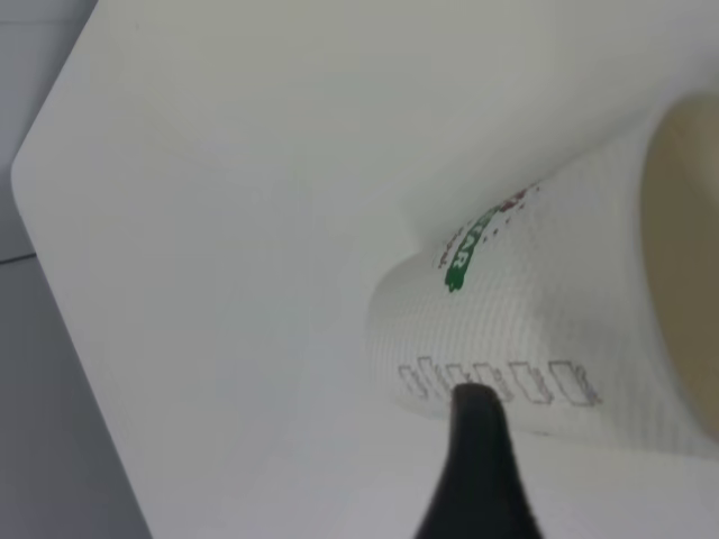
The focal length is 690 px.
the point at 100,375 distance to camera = 54 cm
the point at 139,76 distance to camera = 40 cm
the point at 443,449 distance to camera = 32 cm
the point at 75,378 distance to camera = 67 cm
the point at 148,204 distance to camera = 43 cm
